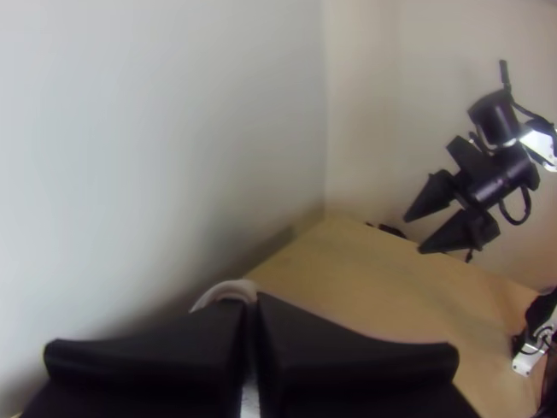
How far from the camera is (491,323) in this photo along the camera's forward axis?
0.511m

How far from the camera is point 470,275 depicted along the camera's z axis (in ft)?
2.193

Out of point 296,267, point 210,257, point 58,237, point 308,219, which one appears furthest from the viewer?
point 308,219

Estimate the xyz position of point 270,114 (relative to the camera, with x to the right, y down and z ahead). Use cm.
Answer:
(-2.2, -29.4, 89.0)

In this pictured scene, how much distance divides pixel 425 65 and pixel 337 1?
2.879ft

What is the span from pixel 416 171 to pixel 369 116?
1.582 feet

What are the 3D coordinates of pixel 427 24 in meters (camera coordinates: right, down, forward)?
(0.969, -1.165, 1.419)

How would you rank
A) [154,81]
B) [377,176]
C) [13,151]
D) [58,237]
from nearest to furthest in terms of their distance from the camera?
1. [13,151]
2. [58,237]
3. [154,81]
4. [377,176]

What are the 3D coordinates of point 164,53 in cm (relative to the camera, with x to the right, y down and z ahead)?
(-24.8, -35.8, 56.6)

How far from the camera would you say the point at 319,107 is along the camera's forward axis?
1.077m

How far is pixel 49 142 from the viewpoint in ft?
1.417

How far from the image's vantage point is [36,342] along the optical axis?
470 millimetres

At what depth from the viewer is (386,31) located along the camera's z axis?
1.418 meters

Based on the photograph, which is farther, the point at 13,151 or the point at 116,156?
the point at 116,156

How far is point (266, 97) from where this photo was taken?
856 mm

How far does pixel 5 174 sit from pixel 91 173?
0.632ft

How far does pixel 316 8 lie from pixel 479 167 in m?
0.925

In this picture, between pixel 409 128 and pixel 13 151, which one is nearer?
pixel 13 151

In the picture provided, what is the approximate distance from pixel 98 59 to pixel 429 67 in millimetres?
1810

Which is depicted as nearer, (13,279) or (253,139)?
(13,279)

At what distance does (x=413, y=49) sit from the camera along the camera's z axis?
1540 millimetres

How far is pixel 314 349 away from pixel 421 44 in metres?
2.024

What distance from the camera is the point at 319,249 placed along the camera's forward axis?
31.65 inches
